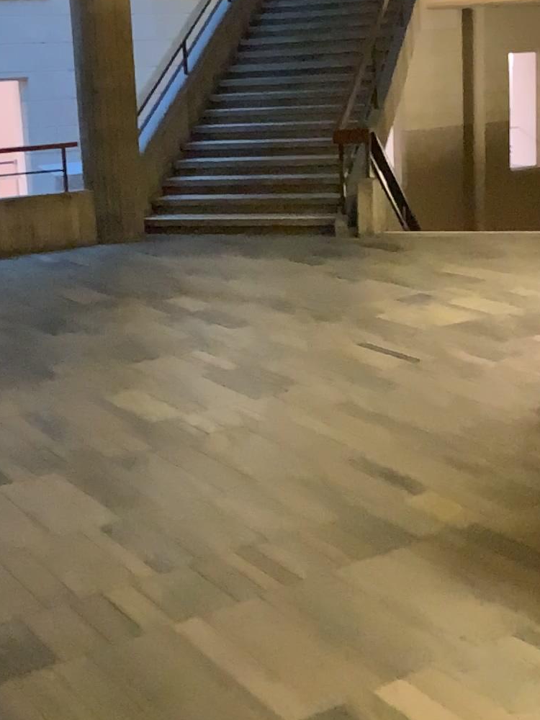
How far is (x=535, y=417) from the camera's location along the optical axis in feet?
16.1

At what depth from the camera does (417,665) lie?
304cm

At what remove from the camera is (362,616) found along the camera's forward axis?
330 cm

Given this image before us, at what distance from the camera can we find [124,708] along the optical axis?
113 inches

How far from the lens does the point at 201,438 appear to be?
479 cm

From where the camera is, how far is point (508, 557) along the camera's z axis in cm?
363

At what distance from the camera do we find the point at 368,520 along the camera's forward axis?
3948 mm

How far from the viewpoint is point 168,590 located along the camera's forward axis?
349 cm
